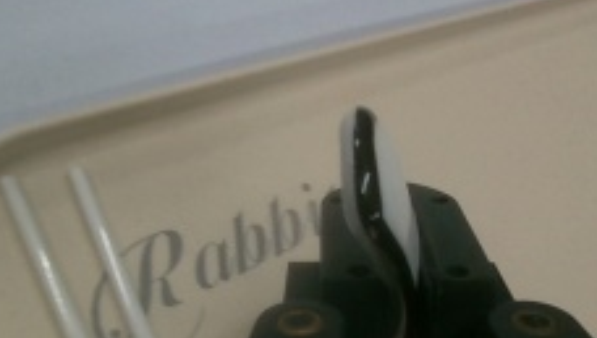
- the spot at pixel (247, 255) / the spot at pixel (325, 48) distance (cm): 8
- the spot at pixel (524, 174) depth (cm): 24
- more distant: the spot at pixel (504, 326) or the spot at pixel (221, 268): spot at pixel (221, 268)
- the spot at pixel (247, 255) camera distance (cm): 17
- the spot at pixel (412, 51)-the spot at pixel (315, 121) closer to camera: spot at pixel (315, 121)
